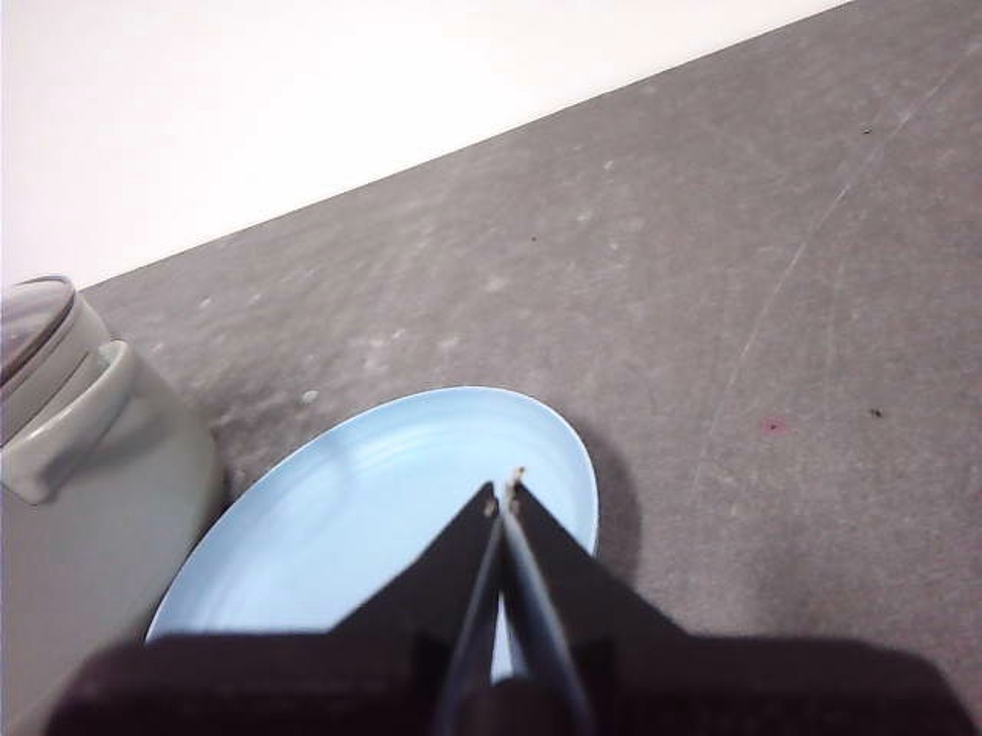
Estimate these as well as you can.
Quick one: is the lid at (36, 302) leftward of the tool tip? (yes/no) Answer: yes
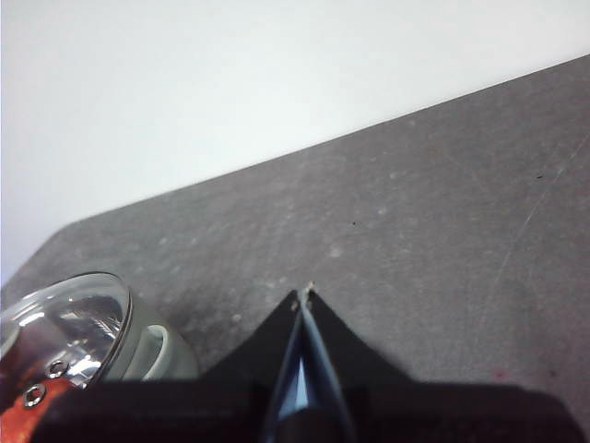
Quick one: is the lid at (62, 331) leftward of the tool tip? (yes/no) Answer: yes
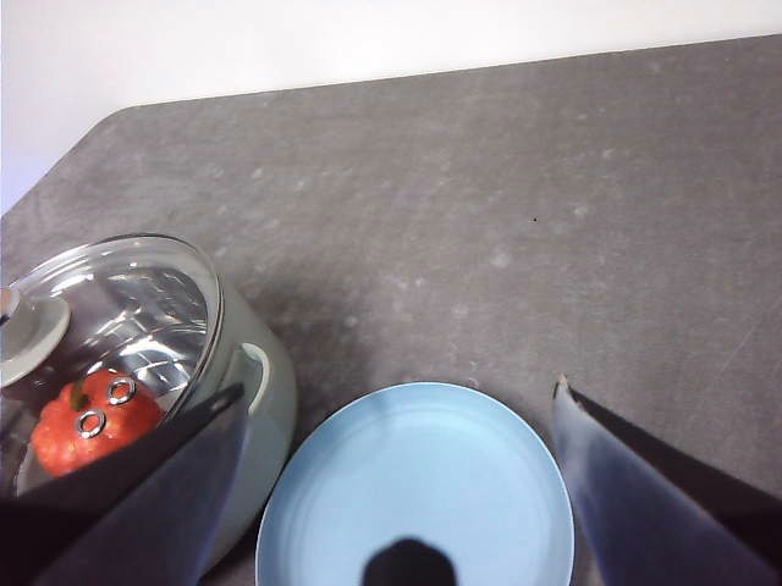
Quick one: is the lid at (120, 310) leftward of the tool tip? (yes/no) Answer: yes
